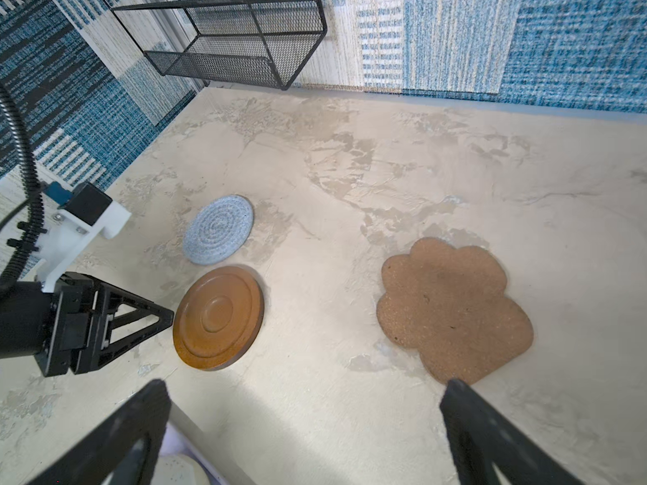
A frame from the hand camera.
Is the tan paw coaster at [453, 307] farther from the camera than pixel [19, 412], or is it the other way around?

Pixel [19, 412] is the more distant one.

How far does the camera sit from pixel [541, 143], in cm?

The camera is 32.5 cm from pixel [541, 143].

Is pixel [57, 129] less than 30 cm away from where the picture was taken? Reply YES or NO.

NO

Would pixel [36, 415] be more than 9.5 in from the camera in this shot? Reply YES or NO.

YES

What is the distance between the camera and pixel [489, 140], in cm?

I'd estimate 34.6 cm.

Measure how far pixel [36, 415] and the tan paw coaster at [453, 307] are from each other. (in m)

About 0.479 m.

